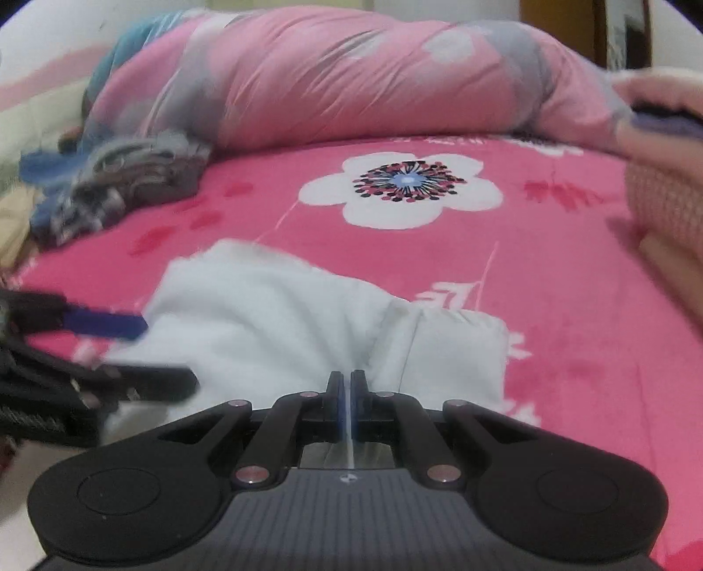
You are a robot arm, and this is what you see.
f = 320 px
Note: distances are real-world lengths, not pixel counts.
If I drew a straight line from pixel (142, 306) to pixel (190, 194), how long would it be? No need to be exact. Use a full sentence.
Measured point to point, pixel (142, 306) and pixel (190, 194) are 253 millimetres apart.

State how much farther from the camera pixel (103, 127) is than pixel (190, 194). No need to be exact. Use a full sentence.
Measured from the camera, pixel (103, 127) sits behind pixel (190, 194) by 83 millimetres.

Which of pixel (572, 120) and pixel (124, 256) is at the front, depth-wise? Use a full sentence.
Looking at pixel (572, 120) and pixel (124, 256), the camera sits closer to pixel (124, 256).

